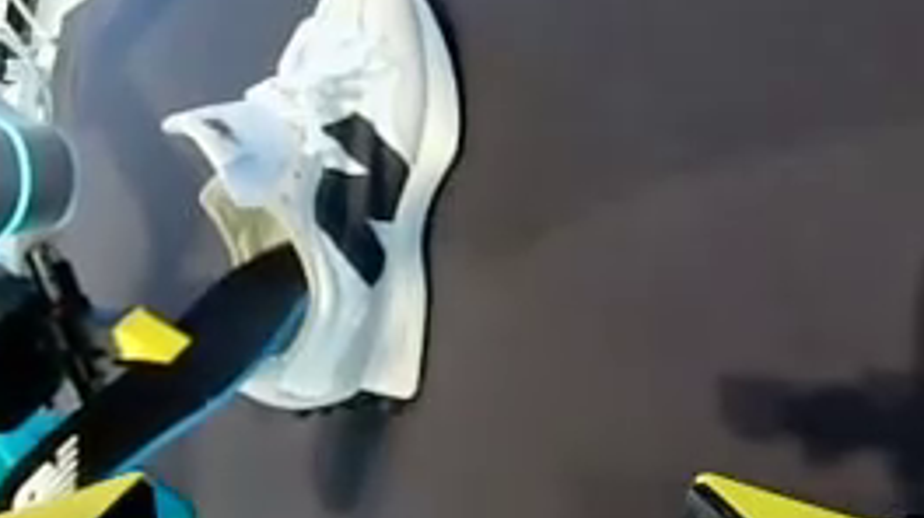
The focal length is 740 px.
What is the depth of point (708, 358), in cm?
32.3
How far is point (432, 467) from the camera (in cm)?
43.5
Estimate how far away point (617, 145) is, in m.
0.374
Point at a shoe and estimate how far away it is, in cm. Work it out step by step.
Position in the image: (334, 159)
Endpoints: (291, 36), (398, 395)
Span in pixels = √((398 − 291)² + (395 − 36)²) = 375 px
Physical span ≈ 22.8 cm
Depth = focal length × physical span / span in pixels = 740 × 22.8 / 375 = 45.0 cm
